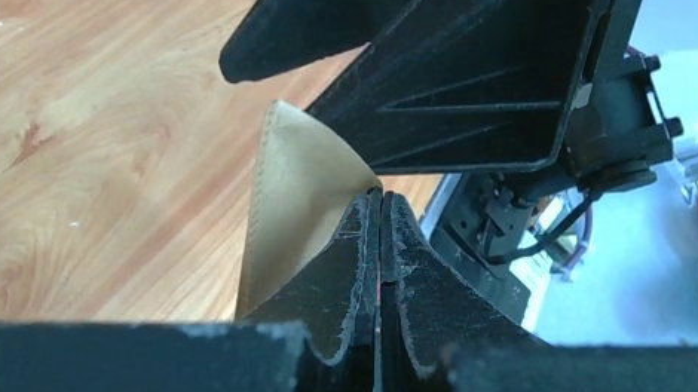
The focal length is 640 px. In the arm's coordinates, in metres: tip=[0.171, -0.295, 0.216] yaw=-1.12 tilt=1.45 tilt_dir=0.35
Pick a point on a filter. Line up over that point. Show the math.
Filter: at (293, 181)
Going straight down, the gripper lands at: (90, 347)
Gap right in the image ≈ -0.021 m (measured parallel to the ground, though from here the point appears right of the landing spot)
Gap up in the image ≈ 0.001 m
Image right, in the arm's axes = (cos(yaw), sin(yaw)) = (cos(-1.12), sin(-1.12)) = (0.436, -0.900)
Image up, in the arm's axes = (-sin(yaw), cos(yaw)) = (0.900, 0.436)
Move = gap right · image right + gap up · image up = -0.021 · (0.436, -0.900) + 0.001 · (0.900, 0.436) = (-0.008, 0.019) m
Goal = tip + move = (0.171, -0.295) + (-0.008, 0.019) = (0.163, -0.276) m
Distance to move = √((-0.008)² + 0.019²) = 0.021 m
Lined up before the move (within 0.02 m)? 0.021 ≥ 0.02, so no
